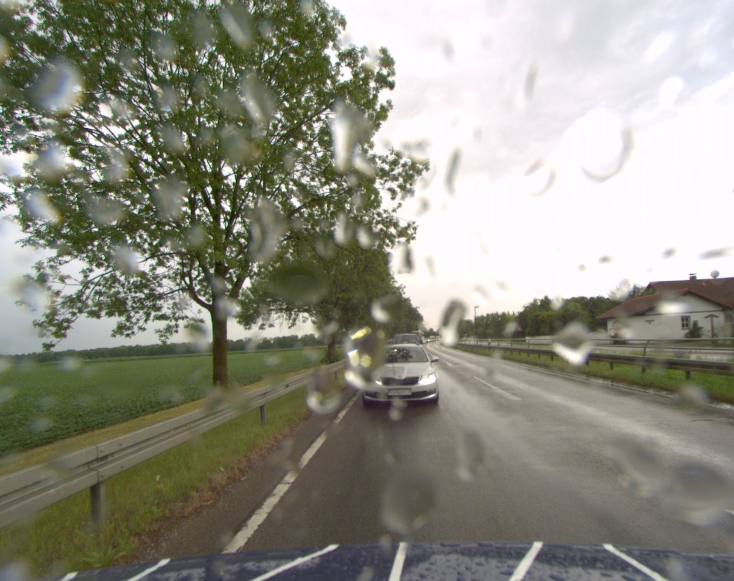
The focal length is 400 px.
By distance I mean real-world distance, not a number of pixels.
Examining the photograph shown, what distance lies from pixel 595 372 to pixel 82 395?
98.2ft

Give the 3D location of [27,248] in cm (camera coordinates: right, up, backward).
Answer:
(-641, 73, -846)

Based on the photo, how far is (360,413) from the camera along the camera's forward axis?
877 cm

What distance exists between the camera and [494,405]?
8.95m

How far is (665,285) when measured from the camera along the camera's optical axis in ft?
148

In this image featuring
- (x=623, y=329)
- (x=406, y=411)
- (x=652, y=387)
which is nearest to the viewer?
(x=406, y=411)

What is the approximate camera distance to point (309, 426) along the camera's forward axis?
7.71 m

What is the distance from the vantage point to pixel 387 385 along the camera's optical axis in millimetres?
8392

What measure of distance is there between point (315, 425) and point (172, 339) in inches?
454

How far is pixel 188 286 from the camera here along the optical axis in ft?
52.6

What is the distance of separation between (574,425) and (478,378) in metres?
8.05

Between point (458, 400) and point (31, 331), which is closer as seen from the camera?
point (458, 400)

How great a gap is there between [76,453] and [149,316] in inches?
221

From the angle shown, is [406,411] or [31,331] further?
[31,331]

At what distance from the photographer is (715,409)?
25.6 feet

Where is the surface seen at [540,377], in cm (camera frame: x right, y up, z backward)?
(658, -326, -1405)

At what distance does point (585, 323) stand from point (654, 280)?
11249 millimetres

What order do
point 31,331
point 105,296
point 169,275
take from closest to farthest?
point 31,331, point 105,296, point 169,275

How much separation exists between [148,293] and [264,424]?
33.5 ft

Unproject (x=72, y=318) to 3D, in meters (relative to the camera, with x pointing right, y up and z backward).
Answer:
(-7.92, -0.84, -11.68)

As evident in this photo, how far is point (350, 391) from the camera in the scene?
12626mm

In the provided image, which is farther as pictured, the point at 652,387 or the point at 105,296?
the point at 105,296

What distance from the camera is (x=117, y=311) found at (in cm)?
1389
